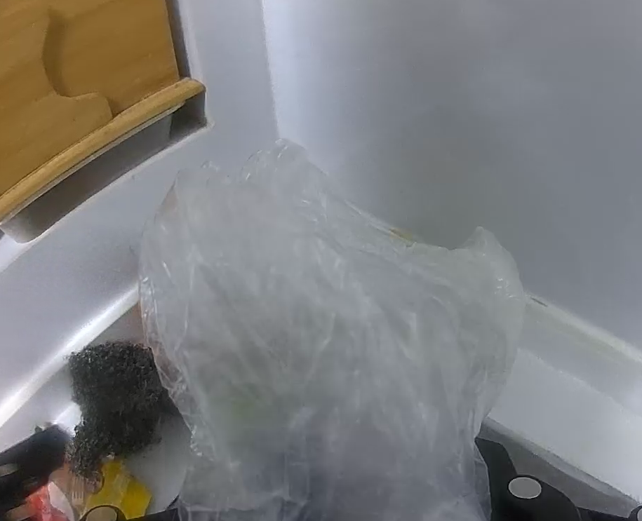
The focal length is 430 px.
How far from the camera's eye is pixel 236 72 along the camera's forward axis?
0.934 feet

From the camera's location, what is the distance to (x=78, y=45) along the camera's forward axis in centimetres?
19.3

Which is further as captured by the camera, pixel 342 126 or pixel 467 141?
pixel 342 126

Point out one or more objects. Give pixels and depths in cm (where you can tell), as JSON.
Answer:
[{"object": "clear plastic bag", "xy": [330, 357]}, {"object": "scourer", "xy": [112, 407], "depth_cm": 24.2}, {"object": "wooden board holder", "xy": [56, 70], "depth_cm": 18.9}]

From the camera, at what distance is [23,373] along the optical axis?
23.7cm

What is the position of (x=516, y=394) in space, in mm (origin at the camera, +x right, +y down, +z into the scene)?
(124, 85, 247)

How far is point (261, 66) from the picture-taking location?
0.30m

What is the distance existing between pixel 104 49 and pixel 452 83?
0.20m

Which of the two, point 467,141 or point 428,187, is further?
point 428,187

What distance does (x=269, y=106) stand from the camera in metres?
0.32

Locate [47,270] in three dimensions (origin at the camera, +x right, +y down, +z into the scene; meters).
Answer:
(-0.174, 0.002, 0.234)

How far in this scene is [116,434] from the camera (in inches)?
9.15

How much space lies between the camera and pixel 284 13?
27.4 centimetres

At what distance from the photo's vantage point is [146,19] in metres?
0.22

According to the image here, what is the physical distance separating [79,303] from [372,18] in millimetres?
260

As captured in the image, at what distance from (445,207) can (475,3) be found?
138mm

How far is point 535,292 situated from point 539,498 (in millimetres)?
221

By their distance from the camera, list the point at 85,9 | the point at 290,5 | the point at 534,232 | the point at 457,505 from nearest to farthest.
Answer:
the point at 457,505 < the point at 85,9 < the point at 534,232 < the point at 290,5
